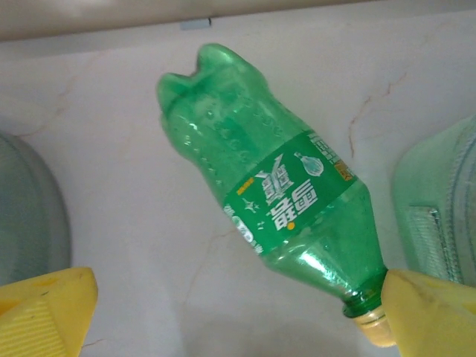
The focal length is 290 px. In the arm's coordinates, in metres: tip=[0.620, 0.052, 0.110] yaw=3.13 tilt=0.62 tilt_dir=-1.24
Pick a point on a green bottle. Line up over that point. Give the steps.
Green bottle: at (274, 200)
Going straight down, the gripper lands at: (260, 263)
Offset right in the image ≈ 0.008 m
Offset up in the image ≈ 0.028 m
Image right, in the arm's axes = (cos(yaw), sin(yaw)) = (cos(3.13), sin(3.13)) = (-1.000, 0.012)
Image up, in the arm's axes = (-sin(yaw), cos(yaw)) = (-0.012, -1.000)
Move = offset right × image right + offset up × image up = 0.008 × (-1.000, 0.012) + 0.028 × (-0.012, -1.000) = (-0.008, -0.028) m
New position = tip + move = (0.620, 0.052) + (-0.008, -0.028) = (0.612, 0.024) m
Length of the move = √((-0.008)² + (-0.028)²) = 0.029 m
Lined up before moving (within 0.02 m)? 0.029 ≥ 0.02, so no
